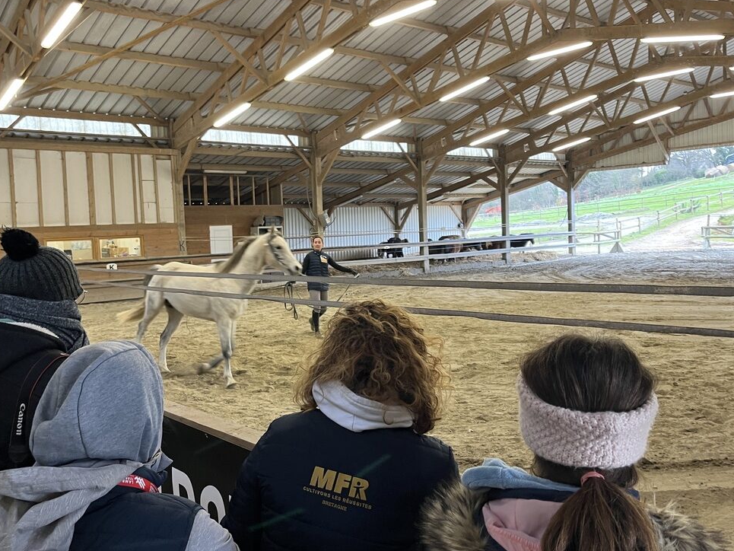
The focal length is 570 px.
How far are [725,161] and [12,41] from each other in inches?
1506

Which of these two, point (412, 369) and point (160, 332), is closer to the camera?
point (412, 369)

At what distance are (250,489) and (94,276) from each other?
1249 centimetres

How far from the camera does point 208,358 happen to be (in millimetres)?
6573

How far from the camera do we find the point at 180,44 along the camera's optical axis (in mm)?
10593

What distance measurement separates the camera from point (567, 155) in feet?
79.5

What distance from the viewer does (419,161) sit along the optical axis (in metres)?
19.1

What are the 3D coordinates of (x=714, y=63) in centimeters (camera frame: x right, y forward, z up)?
(667, 1130, 408)

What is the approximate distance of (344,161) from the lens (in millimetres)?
19440

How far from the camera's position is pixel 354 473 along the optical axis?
1.20 meters

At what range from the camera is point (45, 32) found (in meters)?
7.17

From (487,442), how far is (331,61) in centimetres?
1078

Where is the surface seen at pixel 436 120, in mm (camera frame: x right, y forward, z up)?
(2099, 17557, 4735)

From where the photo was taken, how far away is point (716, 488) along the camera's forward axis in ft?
8.85

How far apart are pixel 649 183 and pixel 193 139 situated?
109 ft

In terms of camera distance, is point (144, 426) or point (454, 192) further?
point (454, 192)

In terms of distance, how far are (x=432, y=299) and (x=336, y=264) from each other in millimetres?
3266

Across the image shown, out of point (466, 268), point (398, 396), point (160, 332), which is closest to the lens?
point (398, 396)

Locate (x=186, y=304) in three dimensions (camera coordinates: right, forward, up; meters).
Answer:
(-1.94, 6.05, -0.31)

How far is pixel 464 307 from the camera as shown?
30.9 ft

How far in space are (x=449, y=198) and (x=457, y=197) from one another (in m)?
0.47

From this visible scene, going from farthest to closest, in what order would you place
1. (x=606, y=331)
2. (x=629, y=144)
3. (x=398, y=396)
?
(x=629, y=144), (x=606, y=331), (x=398, y=396)
